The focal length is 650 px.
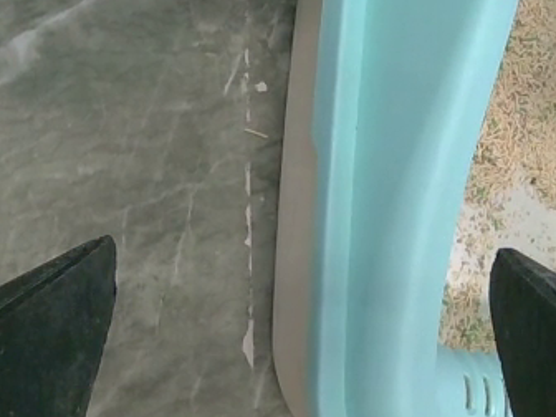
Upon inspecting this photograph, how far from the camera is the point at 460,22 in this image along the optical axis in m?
0.24

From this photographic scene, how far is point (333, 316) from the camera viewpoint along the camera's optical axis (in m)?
0.26

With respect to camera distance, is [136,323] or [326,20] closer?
[326,20]

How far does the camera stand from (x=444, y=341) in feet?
1.35

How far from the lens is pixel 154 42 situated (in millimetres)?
327

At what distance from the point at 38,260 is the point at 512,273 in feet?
0.76

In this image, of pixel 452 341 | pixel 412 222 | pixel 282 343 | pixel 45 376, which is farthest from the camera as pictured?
pixel 452 341

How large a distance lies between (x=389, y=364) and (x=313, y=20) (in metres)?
0.17

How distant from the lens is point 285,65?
0.36m

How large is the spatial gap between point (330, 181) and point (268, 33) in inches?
5.16

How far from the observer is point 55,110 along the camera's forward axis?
304 millimetres

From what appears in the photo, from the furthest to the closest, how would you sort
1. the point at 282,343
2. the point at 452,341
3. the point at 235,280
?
the point at 452,341 → the point at 235,280 → the point at 282,343

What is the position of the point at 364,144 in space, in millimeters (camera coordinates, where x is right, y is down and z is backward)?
(36, -26, -265)

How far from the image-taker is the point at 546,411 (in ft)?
0.35

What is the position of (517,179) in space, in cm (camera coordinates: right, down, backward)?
(17.0, -2.1, -44.9)

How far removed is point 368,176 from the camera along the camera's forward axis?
0.856 feet

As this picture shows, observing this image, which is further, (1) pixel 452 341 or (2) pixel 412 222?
(1) pixel 452 341

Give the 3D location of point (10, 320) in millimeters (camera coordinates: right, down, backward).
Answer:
(-41, 17, -105)

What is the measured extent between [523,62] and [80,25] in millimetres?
298

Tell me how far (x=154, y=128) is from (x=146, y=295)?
8.2 cm

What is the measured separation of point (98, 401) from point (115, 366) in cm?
1.7

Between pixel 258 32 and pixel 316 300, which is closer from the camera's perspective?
pixel 316 300

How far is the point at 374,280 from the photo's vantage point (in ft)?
0.83
